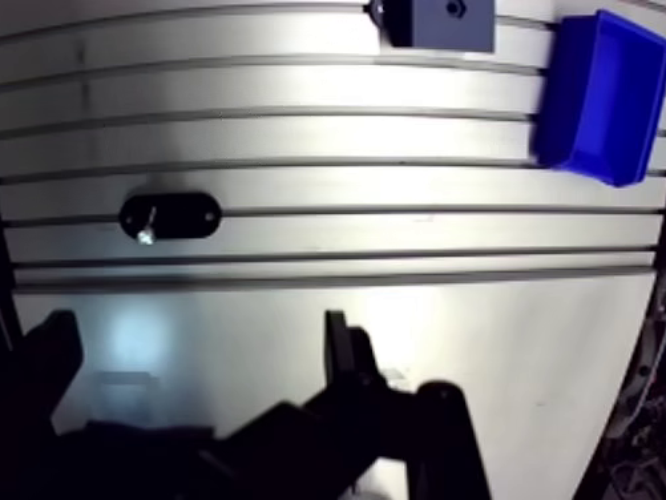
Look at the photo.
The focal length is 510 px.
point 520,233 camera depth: 54.4 centimeters
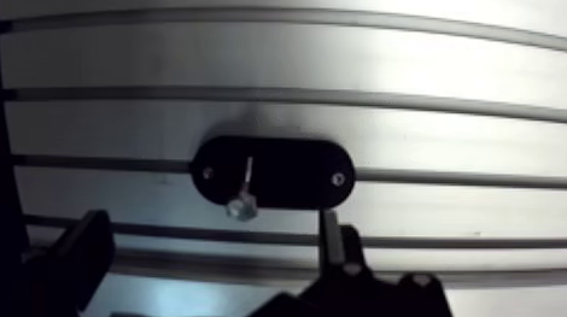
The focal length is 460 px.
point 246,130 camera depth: 29.3 centimeters
